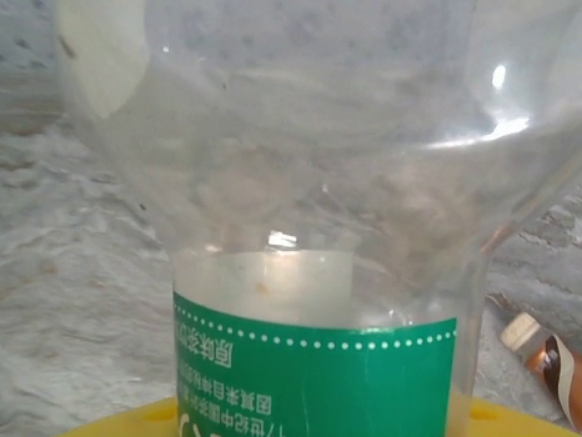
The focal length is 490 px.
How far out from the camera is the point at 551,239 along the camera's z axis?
47.8 cm

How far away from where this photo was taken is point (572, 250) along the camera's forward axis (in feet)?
1.55

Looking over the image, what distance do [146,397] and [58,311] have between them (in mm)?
101

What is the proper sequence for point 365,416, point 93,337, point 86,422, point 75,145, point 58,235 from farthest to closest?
point 75,145 > point 58,235 > point 93,337 > point 86,422 > point 365,416

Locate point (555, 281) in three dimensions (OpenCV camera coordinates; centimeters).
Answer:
(25.2, 6.0, 45.4)

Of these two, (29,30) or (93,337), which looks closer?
(93,337)

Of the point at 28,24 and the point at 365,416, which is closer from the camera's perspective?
the point at 365,416

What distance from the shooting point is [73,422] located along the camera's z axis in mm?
351

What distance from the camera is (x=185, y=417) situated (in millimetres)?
63

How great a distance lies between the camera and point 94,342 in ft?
1.25

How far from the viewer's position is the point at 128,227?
0.43 metres

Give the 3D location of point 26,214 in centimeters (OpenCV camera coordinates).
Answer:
(-22.9, -0.4, 43.0)

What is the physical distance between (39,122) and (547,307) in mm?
511

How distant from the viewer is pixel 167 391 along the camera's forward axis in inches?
14.56

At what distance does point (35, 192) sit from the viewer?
0.44m

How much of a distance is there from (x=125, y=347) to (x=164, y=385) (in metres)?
0.04

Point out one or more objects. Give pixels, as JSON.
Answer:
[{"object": "clear bottle", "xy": [315, 311]}]

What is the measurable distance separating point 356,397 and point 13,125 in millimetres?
524
